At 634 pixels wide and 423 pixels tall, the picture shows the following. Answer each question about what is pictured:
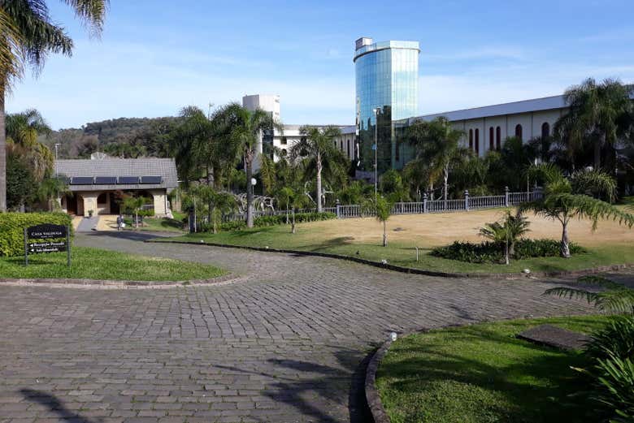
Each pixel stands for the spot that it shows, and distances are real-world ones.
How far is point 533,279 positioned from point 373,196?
378 inches

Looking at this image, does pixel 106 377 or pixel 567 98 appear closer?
pixel 106 377

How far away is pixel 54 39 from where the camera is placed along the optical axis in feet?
63.5

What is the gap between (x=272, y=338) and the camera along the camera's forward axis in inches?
324

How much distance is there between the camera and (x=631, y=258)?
15641 millimetres

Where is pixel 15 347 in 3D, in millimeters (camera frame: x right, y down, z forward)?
(-3976, 1803, 7270)

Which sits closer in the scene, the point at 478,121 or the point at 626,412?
the point at 626,412

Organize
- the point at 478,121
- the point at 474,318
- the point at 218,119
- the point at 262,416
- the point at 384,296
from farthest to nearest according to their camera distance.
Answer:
the point at 478,121 → the point at 218,119 → the point at 384,296 → the point at 474,318 → the point at 262,416

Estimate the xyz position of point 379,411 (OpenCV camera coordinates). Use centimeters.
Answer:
(59, 189, 521)

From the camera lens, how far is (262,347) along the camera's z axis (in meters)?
7.73

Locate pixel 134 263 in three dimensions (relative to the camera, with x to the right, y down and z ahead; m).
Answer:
(-4.89, 1.40, 14.77)

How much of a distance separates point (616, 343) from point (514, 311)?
16.6 feet

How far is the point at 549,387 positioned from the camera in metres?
5.51

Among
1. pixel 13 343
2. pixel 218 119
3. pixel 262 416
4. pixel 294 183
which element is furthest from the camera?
pixel 294 183

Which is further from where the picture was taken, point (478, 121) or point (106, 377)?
point (478, 121)

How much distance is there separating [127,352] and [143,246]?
64.7 ft

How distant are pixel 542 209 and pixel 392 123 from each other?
60553mm

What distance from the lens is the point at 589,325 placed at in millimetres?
8344

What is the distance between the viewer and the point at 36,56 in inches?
763

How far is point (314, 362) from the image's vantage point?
7.04 meters

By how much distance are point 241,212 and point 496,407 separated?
28027 millimetres

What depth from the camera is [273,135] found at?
3294cm

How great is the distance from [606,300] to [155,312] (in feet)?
23.2
